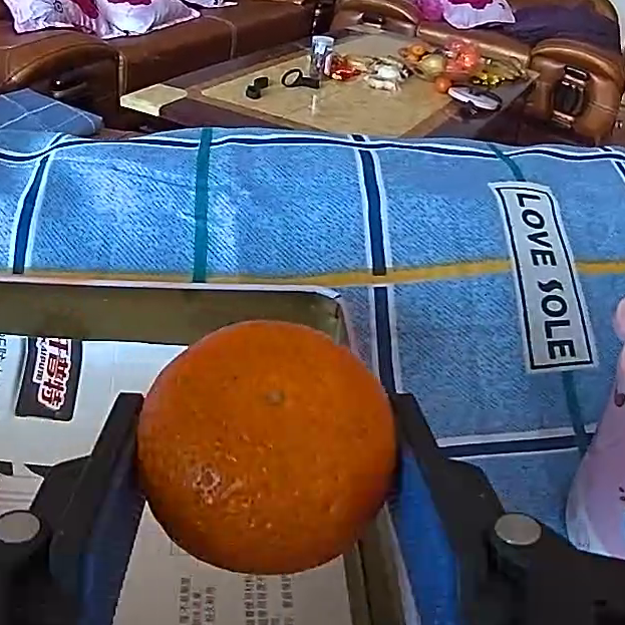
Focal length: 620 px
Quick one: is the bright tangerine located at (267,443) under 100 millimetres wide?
Yep.

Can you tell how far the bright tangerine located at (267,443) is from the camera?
Measured from the camera, the bright tangerine located at (267,443) is 0.092 metres away.

